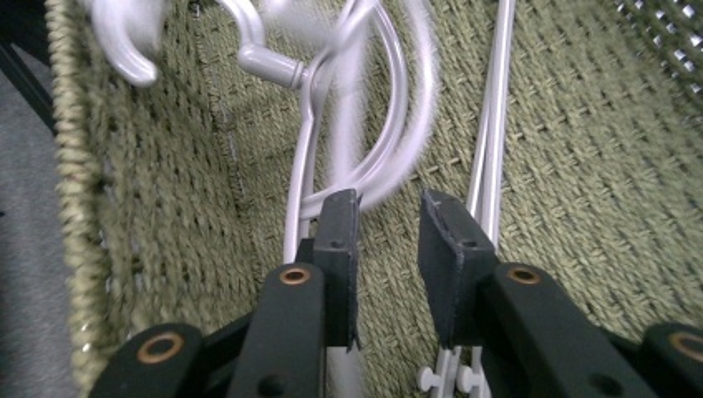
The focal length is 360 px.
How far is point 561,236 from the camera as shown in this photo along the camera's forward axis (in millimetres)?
183

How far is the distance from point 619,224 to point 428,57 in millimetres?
138

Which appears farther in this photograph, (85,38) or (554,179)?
(554,179)

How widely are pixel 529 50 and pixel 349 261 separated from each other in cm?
20.1

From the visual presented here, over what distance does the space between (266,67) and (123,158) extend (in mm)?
68

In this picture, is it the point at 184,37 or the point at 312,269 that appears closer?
the point at 312,269

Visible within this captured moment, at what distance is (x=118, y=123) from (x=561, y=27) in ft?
0.78

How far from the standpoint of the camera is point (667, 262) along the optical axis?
172 mm

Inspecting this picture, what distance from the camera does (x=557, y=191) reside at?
0.19 metres

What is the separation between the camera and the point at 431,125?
0.687ft

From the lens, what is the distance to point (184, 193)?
149mm

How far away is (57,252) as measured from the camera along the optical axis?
909mm

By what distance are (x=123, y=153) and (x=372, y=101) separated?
14.1 centimetres

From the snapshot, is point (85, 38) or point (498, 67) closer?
point (85, 38)

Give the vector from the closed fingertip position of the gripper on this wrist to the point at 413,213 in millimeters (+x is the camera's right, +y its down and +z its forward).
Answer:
(24, 0, 83)

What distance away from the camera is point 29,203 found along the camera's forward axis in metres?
0.96

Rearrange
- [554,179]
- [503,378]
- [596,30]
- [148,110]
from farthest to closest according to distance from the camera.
1. [596,30]
2. [554,179]
3. [148,110]
4. [503,378]

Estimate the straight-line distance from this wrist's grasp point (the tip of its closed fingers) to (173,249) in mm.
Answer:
74

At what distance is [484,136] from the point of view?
0.20m

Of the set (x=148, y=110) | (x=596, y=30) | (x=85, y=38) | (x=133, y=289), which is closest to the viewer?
(x=133, y=289)

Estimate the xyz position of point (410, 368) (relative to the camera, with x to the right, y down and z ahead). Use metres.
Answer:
(0.028, 0.083, 0.176)

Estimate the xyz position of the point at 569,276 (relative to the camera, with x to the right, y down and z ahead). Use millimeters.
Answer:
(107, 38, 177)

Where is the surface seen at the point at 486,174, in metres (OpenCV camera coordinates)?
(0.073, -0.013, 0.195)

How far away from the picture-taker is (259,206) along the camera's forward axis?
20.8 centimetres

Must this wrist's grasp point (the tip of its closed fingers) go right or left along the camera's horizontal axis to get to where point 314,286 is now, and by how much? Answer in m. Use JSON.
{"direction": "left", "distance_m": 0.017}

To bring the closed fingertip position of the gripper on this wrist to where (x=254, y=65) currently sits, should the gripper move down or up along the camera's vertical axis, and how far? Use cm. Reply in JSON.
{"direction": "up", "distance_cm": 6.4}

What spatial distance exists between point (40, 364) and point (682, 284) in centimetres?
116.5
